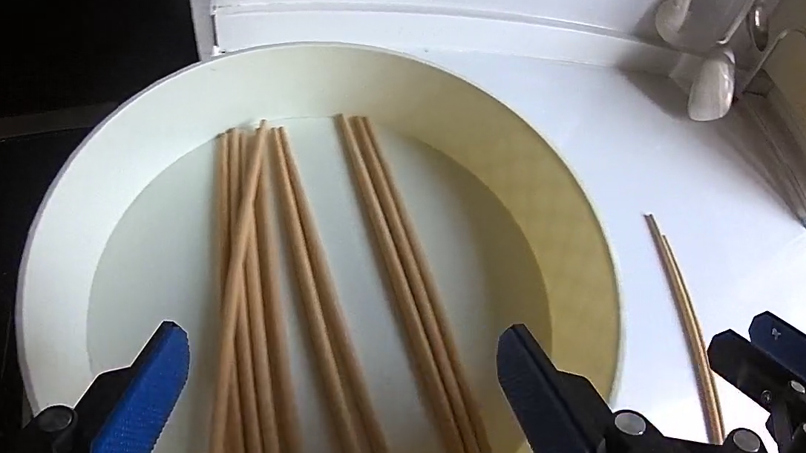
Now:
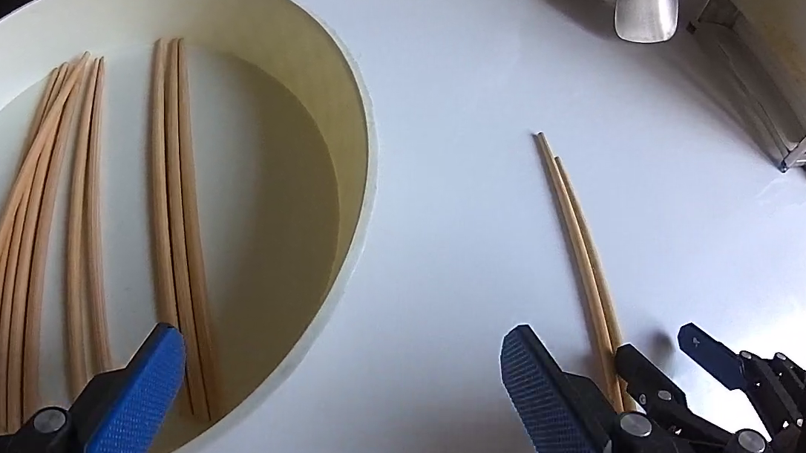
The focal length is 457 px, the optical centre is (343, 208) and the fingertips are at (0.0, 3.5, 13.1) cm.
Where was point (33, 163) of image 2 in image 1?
[248, 232]
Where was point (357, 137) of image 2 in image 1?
[582, 239]
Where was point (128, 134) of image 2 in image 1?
[337, 210]
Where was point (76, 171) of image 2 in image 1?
[294, 243]
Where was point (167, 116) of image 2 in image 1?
[380, 196]
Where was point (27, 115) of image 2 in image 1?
[201, 181]
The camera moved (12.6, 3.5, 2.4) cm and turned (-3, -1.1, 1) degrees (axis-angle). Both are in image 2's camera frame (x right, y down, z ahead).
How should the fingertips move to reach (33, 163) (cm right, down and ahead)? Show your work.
Match in image 1: (248, 232)
Lens distortion: too large to triangulate
Depth by eye: about 21.7 cm
Right of the camera: about -17.8 cm
Down from the camera: about -2.6 cm
Offset = (right, down, depth) - fingertips = (-17.8, -2.6, 21.7) - (0.0, 3.5, 13.1) = (-17.8, -6.1, 8.6) cm
Between the fingers? no
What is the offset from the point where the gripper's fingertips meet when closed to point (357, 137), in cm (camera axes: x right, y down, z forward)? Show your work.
Match in image 1: (582, 239)
Lens distortion: too large to triangulate
Depth by eye: about 18.9 cm
Right of the camera = (x - centre x) * depth / focal length = (357 - 343) * 18.9 / 457 = 0.6 cm
Down from the camera = (y - centre y) * depth / focal length = (137 - 208) * 18.9 / 457 = -2.9 cm
Offset = (right, down, depth) - fingertips = (0.6, -2.9, 18.9) - (0.0, 3.5, 13.1) = (0.6, -6.4, 5.8) cm
Between the fingers? no
